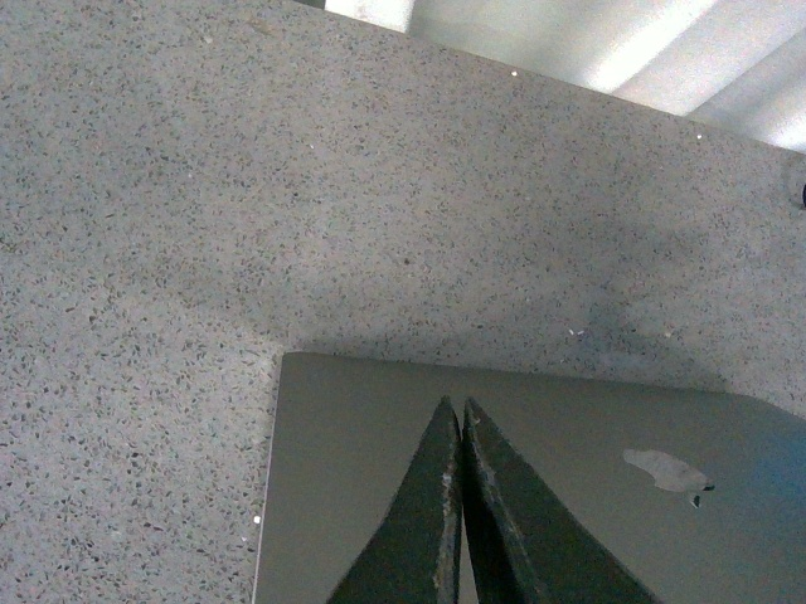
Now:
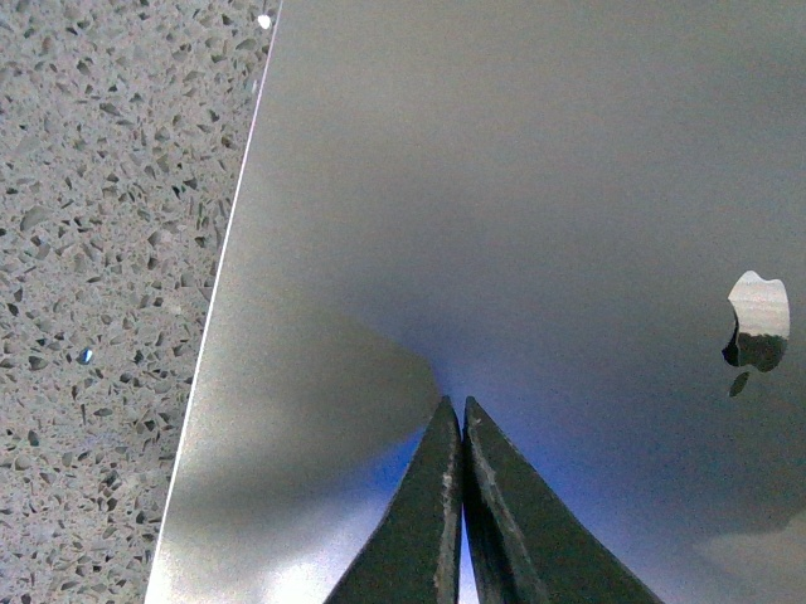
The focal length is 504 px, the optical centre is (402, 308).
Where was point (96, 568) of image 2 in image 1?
out of view
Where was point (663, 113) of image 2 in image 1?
hidden
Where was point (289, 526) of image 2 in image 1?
out of view
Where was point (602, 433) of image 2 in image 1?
out of view
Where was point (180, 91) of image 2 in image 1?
[228, 535]
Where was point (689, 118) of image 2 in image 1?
hidden
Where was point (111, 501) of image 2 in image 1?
out of view
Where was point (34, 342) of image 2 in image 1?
out of view
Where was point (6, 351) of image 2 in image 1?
out of view
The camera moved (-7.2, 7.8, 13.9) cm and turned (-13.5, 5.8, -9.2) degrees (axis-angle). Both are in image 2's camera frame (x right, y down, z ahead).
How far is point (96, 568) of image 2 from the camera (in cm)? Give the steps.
In image 1: out of view, so can't triangulate
Estimated depth ≈ 9.6 cm
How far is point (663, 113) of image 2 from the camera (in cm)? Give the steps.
In image 1: hidden, so can't triangulate
Estimated depth ≈ 11.9 cm
